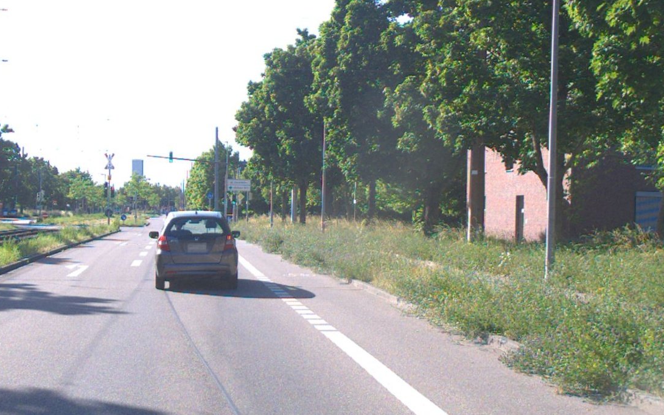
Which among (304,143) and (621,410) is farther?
(304,143)

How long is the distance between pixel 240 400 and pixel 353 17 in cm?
2793

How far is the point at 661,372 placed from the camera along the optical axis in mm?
8490

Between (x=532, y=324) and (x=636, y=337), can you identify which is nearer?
(x=636, y=337)

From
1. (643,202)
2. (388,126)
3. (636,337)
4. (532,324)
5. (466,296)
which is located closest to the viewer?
(636,337)

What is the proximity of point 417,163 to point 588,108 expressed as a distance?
640 inches

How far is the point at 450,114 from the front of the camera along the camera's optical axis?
24.8 metres

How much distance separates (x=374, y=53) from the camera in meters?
34.2

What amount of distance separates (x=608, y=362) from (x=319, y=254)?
16.3 m

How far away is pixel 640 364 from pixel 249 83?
6378 centimetres

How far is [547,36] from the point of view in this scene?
79.3 ft

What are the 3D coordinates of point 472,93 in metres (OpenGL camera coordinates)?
(3.36, 2.61, -24.01)

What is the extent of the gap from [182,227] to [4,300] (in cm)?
488

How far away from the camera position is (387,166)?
3720 cm

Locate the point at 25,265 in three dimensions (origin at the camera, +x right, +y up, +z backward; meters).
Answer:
(-8.45, -1.52, -26.48)

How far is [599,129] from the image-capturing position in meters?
25.6

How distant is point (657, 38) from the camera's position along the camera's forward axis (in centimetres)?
1449

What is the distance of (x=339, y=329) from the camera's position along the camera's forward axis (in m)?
13.1

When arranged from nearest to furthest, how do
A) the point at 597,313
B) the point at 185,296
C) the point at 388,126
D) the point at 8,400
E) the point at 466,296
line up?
the point at 8,400
the point at 597,313
the point at 466,296
the point at 185,296
the point at 388,126

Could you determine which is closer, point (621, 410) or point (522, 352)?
point (621, 410)

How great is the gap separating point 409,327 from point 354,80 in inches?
975

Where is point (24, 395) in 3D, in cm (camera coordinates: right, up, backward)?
(-256, -149, -798)

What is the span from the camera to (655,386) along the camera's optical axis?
8081 mm
